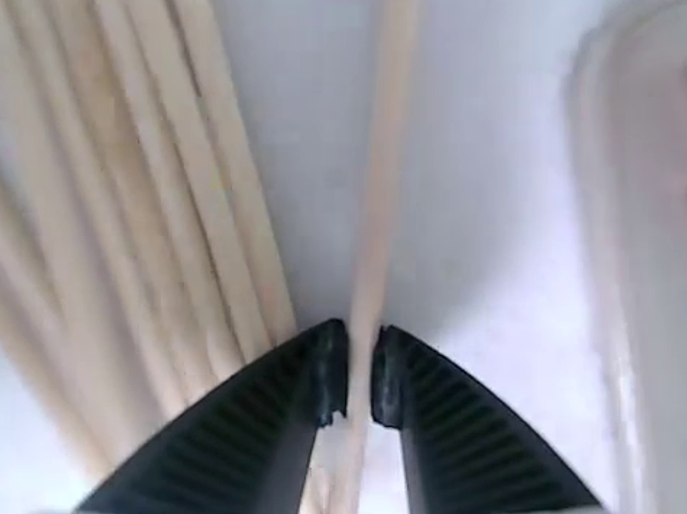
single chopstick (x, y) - (392, 106)
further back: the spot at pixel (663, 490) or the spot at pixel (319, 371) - The spot at pixel (663, 490).
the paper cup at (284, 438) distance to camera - Can't see any paper cup.
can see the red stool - NO.
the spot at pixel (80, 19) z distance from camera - 11 centimetres.
